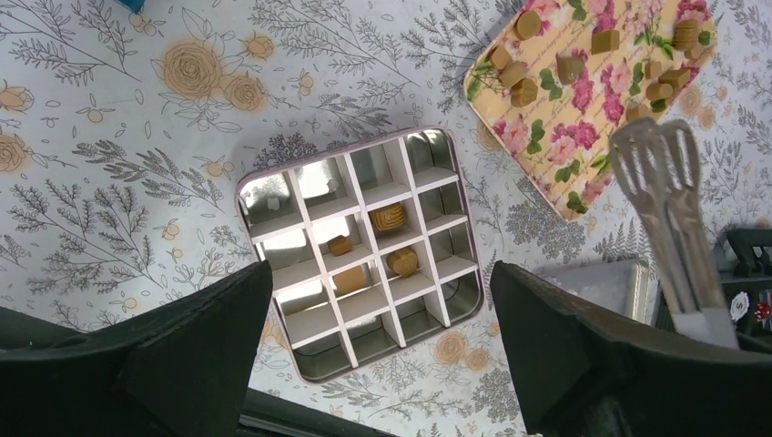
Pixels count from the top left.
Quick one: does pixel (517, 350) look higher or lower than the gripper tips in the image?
lower
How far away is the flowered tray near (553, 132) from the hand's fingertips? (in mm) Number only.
346
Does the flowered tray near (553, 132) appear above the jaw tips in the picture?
yes
